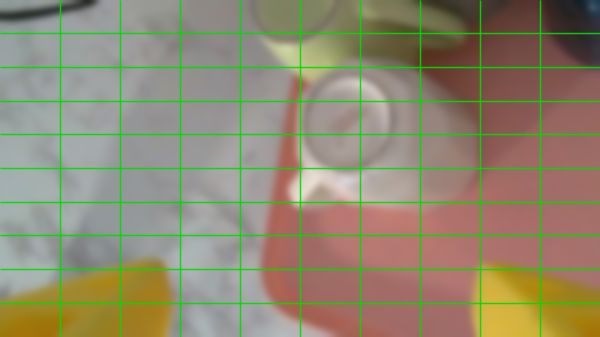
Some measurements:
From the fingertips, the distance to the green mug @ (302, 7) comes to 17.8 centimetres.
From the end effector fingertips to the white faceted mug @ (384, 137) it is 11.5 centimetres.
